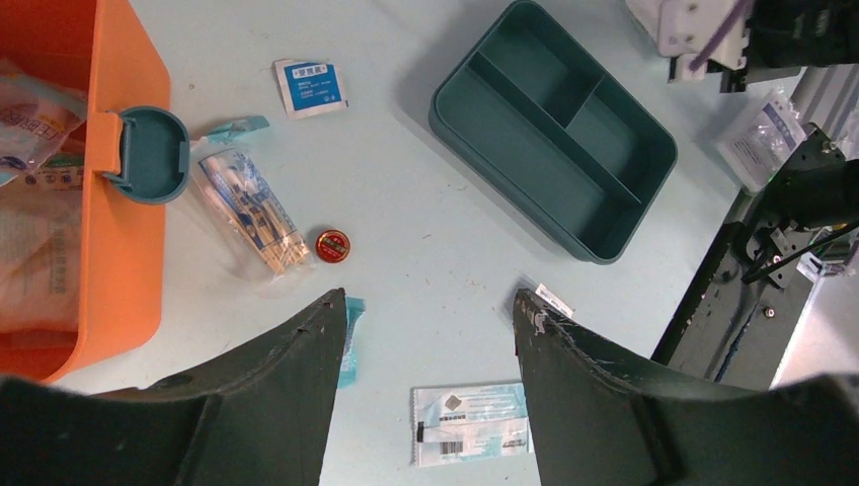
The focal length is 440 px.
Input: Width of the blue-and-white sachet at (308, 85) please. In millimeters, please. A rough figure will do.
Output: 48 millimeters.
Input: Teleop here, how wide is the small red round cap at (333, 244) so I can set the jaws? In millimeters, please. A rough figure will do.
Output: 27 millimeters.
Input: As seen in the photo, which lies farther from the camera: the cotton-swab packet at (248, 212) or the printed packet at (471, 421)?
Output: The printed packet.
